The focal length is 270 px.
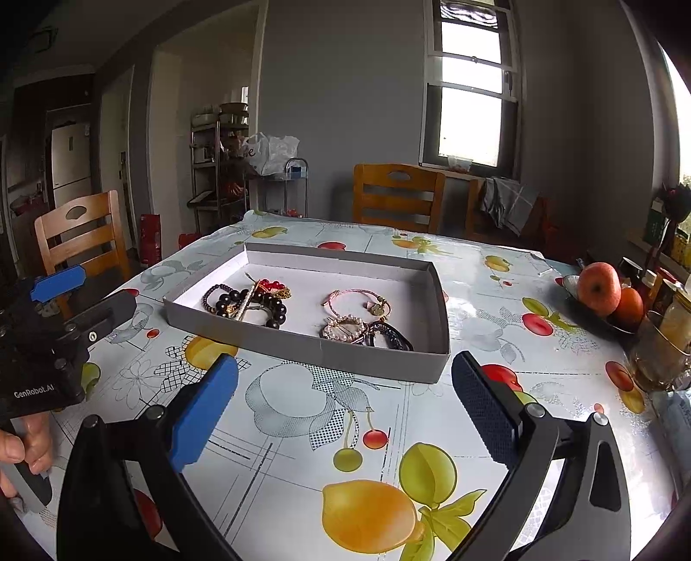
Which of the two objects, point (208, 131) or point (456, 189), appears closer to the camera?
point (456, 189)

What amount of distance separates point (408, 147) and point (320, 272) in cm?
107.8

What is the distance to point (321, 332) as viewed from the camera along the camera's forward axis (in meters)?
0.270

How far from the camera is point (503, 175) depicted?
3.743ft

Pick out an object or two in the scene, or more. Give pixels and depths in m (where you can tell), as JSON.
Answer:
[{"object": "pearl ring", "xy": [343, 328]}, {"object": "dark bead bracelet", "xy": [279, 310]}, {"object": "desk", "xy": [302, 436], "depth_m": 0.165}, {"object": "black band", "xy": [391, 337]}, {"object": "tray", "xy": [302, 348], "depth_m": 0.218}]

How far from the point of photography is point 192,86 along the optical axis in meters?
1.704

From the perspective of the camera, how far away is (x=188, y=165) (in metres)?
2.060

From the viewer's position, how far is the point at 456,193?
114.6cm

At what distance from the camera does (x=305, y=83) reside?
1.124m

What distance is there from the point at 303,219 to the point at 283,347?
488 millimetres

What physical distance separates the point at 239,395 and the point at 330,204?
1.309m

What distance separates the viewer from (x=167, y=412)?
0.210 feet

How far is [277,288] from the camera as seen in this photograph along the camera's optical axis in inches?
13.42

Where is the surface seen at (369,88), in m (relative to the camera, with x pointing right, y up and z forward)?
(0.141, 0.979, 1.070)

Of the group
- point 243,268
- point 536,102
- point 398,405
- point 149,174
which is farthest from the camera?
point 149,174

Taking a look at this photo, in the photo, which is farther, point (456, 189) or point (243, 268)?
point (456, 189)

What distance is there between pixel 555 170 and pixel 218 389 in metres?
1.558

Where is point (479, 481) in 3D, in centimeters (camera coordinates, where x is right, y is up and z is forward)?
(9.4, -13.5, 12.5)
